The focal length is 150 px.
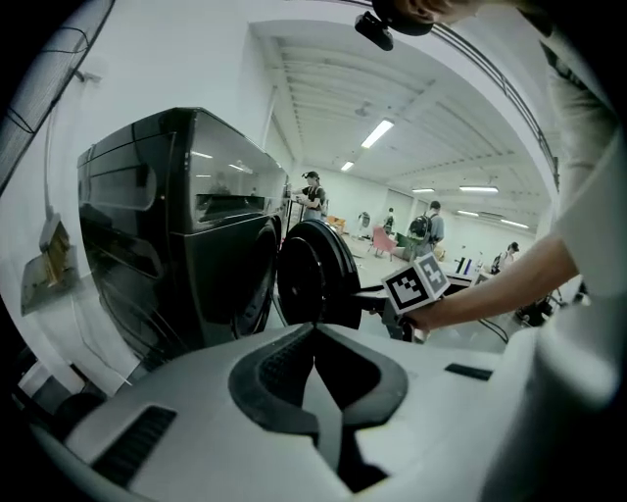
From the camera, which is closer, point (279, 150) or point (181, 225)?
point (181, 225)

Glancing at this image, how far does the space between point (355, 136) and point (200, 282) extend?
14.074 ft

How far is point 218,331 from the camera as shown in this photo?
23.4 cm

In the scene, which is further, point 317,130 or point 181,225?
point 317,130

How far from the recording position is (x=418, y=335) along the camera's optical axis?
0.221 metres

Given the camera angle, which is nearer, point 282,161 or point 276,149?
point 276,149

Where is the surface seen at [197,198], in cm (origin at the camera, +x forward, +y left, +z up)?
(13.1, 12.3, 5.6)

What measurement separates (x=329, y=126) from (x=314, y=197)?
2077mm

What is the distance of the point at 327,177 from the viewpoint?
561.6 centimetres

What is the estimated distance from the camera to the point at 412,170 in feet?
13.048

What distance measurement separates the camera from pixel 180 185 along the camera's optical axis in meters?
0.110

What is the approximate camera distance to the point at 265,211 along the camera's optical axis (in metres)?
0.355

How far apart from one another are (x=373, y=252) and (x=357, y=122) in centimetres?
371.0

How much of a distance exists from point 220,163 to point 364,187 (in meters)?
6.371

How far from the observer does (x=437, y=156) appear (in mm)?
2551

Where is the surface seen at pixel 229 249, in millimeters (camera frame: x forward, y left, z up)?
(232, 139, 2)

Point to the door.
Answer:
(313, 276)

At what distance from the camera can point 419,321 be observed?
207 mm
